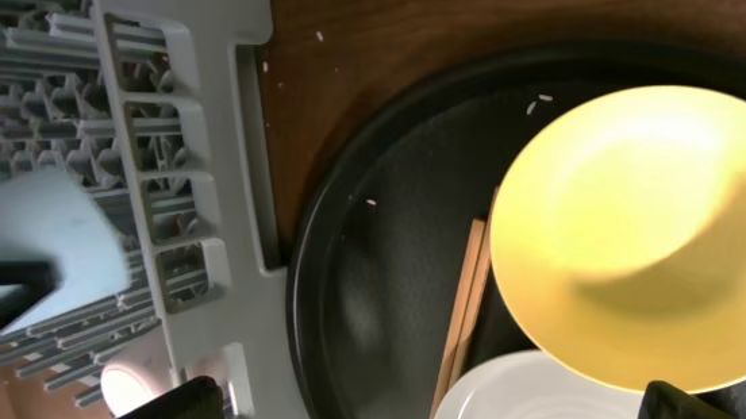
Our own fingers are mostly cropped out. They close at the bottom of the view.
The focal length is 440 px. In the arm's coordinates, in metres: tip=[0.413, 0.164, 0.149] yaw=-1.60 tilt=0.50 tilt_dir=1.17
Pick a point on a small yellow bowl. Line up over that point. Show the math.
Small yellow bowl: at (668, 233)
Where the gripper would land: (561, 246)
Error right in the picture ≈ 0.046 m
Error up in the picture ≈ 0.011 m
Picture right, in the arm's axes = (cos(yaw), sin(yaw)) = (cos(-1.60), sin(-1.60)) = (-0.029, -1.000)
Picture up, in the arm's axes = (-sin(yaw), cos(yaw)) = (1.000, -0.029)
Move = error right · picture right + error up · picture up = 0.046 · (-0.029, -1.000) + 0.011 · (1.000, -0.029) = (0.010, -0.046) m
Goal = tip + move = (0.413, 0.164) + (0.010, -0.046) = (0.423, 0.118) m
Length of the move = √(0.010² + (-0.046)²) = 0.047 m
Already lined up (within 0.02 m)? 0.047 ≥ 0.02, so no
